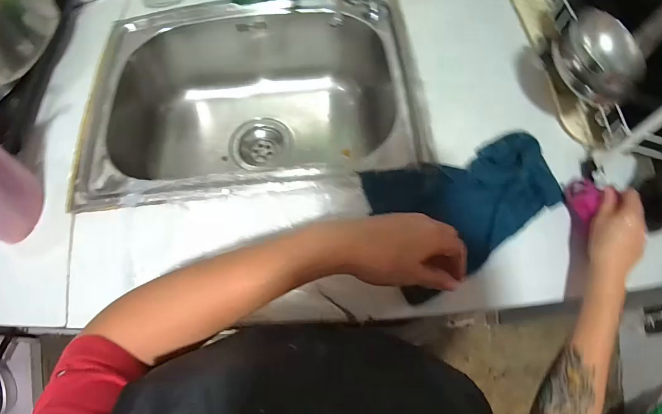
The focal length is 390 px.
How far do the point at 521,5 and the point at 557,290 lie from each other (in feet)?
1.596

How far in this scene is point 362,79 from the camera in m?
0.621

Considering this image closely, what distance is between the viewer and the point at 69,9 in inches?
20.34

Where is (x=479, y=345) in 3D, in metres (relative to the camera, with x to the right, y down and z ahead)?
(0.522, 0.469, 1.210)

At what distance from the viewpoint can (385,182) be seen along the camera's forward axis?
0.439 metres

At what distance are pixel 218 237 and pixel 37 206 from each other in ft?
0.911

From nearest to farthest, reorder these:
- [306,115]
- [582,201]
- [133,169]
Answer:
[582,201] < [133,169] < [306,115]

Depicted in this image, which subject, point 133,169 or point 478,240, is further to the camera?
point 133,169

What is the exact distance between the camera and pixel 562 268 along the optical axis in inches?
16.05

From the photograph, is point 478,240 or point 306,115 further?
point 306,115

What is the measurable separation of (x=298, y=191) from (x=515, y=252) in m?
0.260

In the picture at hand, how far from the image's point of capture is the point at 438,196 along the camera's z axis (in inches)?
16.76

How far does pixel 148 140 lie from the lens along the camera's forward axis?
0.601 meters

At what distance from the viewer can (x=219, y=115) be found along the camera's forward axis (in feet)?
2.358

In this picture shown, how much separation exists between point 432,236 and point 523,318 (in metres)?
1.134

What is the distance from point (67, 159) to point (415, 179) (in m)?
0.456

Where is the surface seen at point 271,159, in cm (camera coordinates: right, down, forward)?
(-10.6, -8.7, 69.2)

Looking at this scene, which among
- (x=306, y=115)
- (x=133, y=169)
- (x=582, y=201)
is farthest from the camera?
(x=306, y=115)

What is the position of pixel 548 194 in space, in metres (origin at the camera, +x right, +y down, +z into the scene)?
(0.277, -0.024, 0.437)

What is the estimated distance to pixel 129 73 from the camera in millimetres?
511

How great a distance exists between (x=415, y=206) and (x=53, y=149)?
1.628ft

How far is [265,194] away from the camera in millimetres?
427
